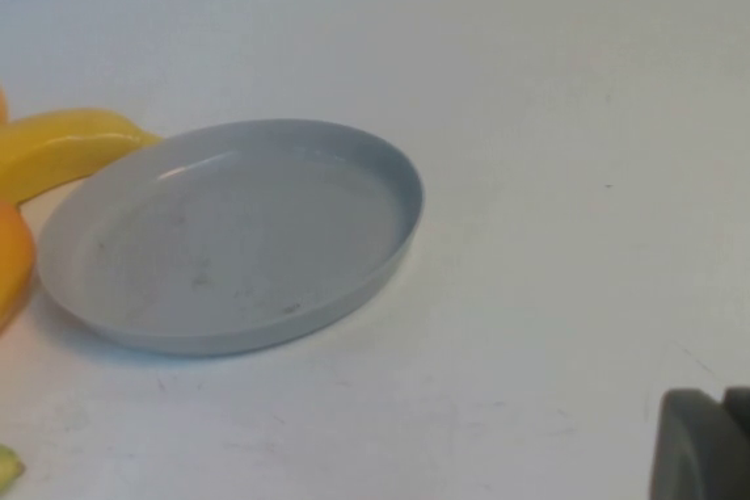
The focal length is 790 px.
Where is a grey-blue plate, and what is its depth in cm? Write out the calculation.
Location: (236, 234)
Edges: (37, 271), (423, 207)
Span in the image = √((423 - 37)² + (271 - 207)²) = 391 px
Real span ≈ 19.1 cm
Depth = focal length · real span / span in the image = 790 · 19.1 / 391 = 38.6 cm
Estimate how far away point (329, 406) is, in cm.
32.5
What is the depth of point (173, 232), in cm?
42.6
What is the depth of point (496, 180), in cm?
45.7
